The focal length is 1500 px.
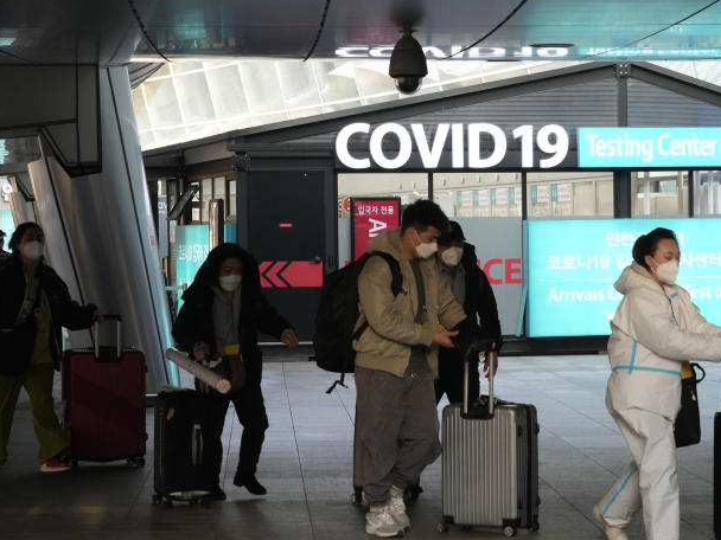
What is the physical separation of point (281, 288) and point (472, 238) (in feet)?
9.36

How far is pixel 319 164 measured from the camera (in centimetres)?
2160

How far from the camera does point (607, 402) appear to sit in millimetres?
7714

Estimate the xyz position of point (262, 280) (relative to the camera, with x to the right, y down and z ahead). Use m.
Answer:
(-1.39, 0.14, 21.27)

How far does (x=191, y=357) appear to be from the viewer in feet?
31.6

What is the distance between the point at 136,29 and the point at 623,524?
5284mm

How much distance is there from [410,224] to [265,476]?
3.13 meters

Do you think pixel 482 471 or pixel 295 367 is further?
pixel 295 367

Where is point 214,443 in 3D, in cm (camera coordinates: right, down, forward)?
(-91, 108, 928)

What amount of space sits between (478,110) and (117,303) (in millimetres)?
8122

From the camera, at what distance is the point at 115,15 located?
33.8 feet

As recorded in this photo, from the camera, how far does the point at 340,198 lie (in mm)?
21789

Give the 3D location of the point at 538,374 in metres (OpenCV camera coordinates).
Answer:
(2.27, 1.33, 19.04)

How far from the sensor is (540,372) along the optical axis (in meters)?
19.4

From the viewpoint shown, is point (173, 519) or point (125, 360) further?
point (125, 360)

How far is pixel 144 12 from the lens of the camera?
1003cm

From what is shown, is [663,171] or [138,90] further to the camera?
[138,90]

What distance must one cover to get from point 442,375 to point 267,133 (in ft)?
40.0

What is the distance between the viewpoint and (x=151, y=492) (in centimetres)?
992

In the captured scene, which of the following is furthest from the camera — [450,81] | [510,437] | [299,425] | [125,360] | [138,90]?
[138,90]

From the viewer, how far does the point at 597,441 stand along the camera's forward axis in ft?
40.8

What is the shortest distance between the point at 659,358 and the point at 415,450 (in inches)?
63.4

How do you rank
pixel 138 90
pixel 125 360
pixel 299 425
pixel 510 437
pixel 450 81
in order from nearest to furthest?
1. pixel 510 437
2. pixel 125 360
3. pixel 299 425
4. pixel 450 81
5. pixel 138 90
